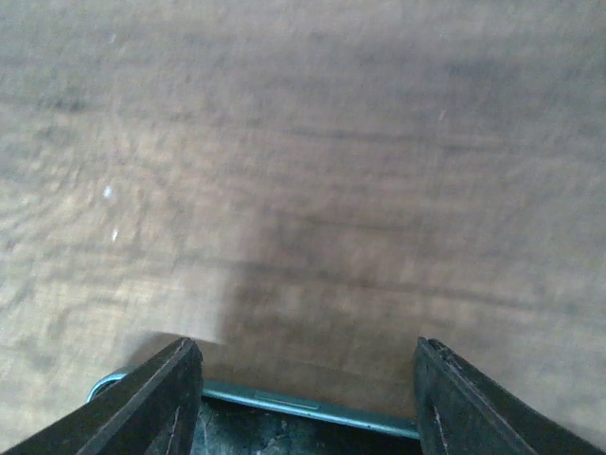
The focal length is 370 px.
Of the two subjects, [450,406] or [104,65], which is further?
[104,65]

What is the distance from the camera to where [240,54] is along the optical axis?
0.11 metres

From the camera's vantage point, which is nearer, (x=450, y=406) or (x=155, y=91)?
(x=450, y=406)

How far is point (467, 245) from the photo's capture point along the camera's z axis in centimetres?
9.6

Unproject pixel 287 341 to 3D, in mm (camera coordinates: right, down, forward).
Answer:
(-4, 32, 104)

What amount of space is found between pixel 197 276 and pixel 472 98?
90 millimetres

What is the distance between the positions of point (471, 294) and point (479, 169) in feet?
0.11

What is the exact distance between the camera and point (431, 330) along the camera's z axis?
0.10 m

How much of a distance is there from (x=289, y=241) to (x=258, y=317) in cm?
2.3

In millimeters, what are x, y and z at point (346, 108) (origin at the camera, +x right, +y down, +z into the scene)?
(12, -33, 102)

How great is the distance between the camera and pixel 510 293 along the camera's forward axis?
0.311ft

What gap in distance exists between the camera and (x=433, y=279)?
9.8 cm

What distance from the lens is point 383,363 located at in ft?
0.33

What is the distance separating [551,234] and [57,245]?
0.14 m

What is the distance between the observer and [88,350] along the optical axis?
4.48 inches

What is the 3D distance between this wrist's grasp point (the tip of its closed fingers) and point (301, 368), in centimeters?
1.0

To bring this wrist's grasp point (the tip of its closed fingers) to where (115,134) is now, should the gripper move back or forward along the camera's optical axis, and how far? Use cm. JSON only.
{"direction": "forward", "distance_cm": 1.8}

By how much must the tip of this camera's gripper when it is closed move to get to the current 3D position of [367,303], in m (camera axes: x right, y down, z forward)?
(0.017, -0.014, 0.005)

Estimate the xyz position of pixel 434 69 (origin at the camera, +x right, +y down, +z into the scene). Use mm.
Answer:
(36, -42, 98)

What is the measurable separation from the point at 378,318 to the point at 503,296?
33 millimetres

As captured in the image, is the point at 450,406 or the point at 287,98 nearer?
the point at 450,406

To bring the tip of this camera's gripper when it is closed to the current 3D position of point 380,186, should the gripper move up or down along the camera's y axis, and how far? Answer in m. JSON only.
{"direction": "up", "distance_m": 0.046}

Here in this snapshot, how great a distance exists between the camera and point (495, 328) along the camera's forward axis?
0.312ft

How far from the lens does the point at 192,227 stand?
10.9cm
